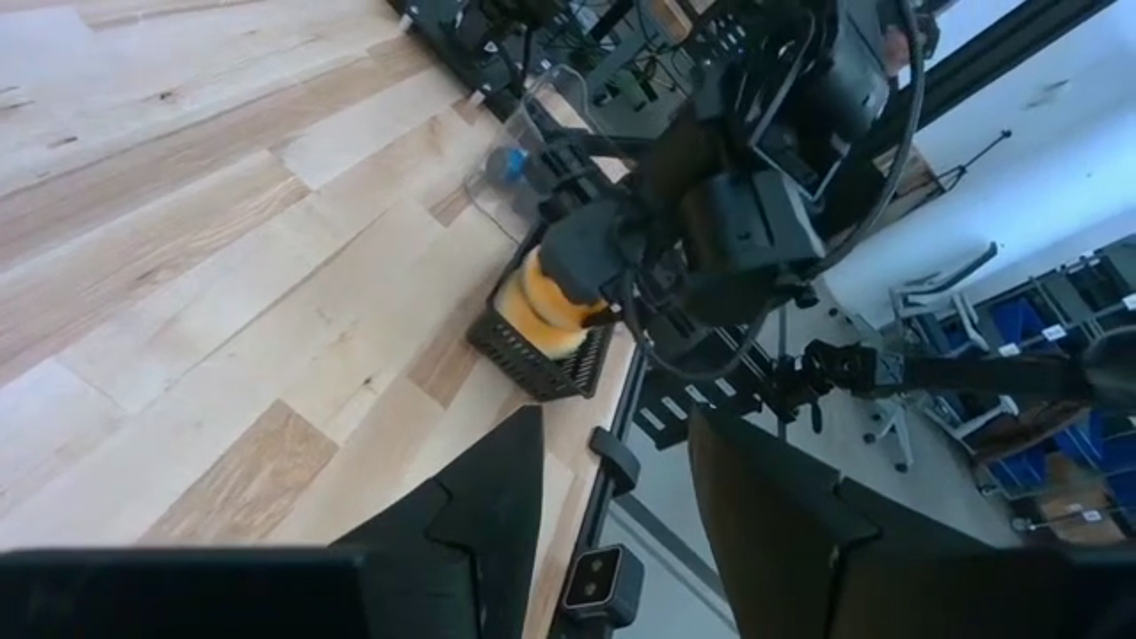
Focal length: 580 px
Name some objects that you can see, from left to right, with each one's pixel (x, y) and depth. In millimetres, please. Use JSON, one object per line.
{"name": "yellow object", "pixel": [510, 302], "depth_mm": 427}
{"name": "black plastic basket", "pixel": [544, 378], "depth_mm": 453}
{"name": "small black camera", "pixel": [606, 584], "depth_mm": 380}
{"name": "white office chair", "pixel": [932, 293], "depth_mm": 4153}
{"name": "blue storage bin", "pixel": [1017, 322], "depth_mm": 4050}
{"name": "blue storage bin", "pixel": [1026, 469], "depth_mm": 4594}
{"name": "blue storage bin", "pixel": [1083, 444], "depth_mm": 4369}

